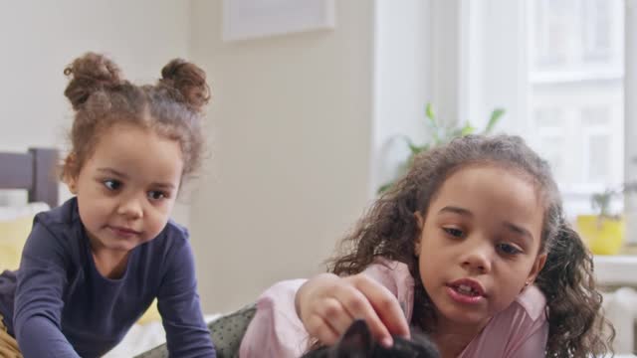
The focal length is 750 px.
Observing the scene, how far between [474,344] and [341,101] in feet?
4.85

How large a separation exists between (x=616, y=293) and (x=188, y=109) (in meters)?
1.37

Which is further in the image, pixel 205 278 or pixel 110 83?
pixel 205 278

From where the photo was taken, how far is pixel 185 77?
119 centimetres

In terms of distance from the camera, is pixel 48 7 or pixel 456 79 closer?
pixel 48 7

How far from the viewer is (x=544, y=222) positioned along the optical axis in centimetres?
104

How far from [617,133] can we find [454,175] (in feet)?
5.61

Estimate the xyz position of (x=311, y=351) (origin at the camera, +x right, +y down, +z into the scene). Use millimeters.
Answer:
(-6, 147, 634)

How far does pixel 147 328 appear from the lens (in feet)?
5.45

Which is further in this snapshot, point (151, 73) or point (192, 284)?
point (151, 73)

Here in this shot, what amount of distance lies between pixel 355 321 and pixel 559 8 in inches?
92.8

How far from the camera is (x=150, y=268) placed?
1.18 m

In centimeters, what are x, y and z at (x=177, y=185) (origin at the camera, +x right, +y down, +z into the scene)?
(-21, 1, 111)

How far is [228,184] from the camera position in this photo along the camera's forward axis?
271 cm

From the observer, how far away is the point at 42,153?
1.99 meters

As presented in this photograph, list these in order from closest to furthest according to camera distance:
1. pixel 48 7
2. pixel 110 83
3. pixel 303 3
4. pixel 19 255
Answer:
pixel 110 83
pixel 19 255
pixel 48 7
pixel 303 3

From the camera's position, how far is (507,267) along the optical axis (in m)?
0.97

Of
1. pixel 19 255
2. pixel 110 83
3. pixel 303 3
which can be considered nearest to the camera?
pixel 110 83

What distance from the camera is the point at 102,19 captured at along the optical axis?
7.76ft

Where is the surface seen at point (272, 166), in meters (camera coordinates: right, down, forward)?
(-0.16, -0.04, 2.63)

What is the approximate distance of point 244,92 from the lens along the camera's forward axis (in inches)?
105

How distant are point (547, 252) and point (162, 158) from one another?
1.90 ft

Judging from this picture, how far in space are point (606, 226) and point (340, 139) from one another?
87 centimetres
